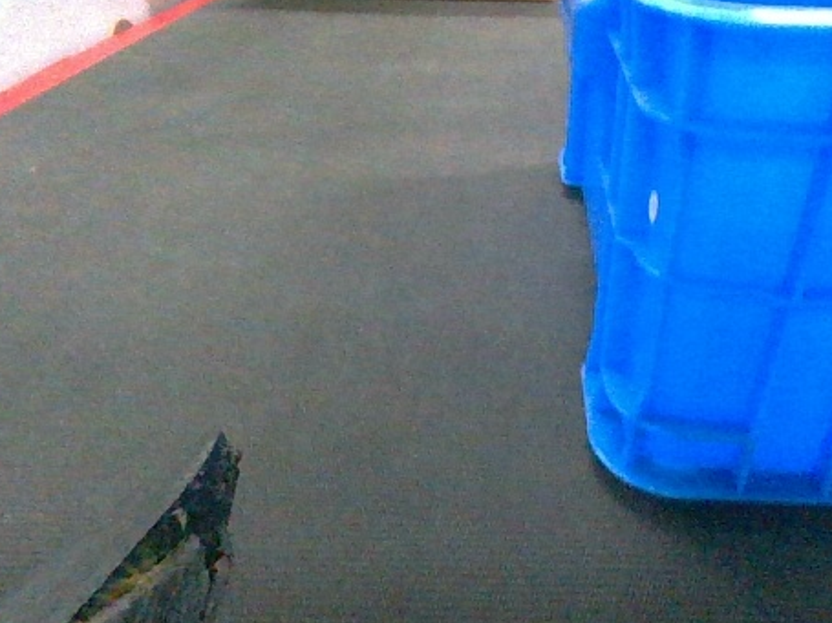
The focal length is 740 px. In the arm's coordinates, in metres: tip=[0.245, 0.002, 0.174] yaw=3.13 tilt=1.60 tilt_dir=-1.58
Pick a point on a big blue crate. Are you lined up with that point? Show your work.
Big blue crate: pixel (809, 150)
Where the gripper would land if it went straight down: below the picture
Gap right in the picture ≈ 0.075 m
Gap up in the picture ≈ 0.108 m
Picture right, in the arm's axes = (cos(yaw), sin(yaw)) = (cos(3.13), sin(3.13)) = (-1.000, 0.012)
Picture up, in the arm's axes = (-sin(yaw), cos(yaw)) = (-0.012, -1.000)
Move = gap right × picture right + gap up × picture up = 0.075 × (-1.000, 0.012) + 0.108 × (-0.012, -1.000) = (-0.076, -0.107) m
Goal = tip + move = (0.245, 0.002) + (-0.076, -0.107) = (0.169, -0.105) m
Length of the move = √((-0.076)² + (-0.107)²) = 0.131 m
Lined up (within 0.02 m)? 0.131 ≥ 0.02, so no
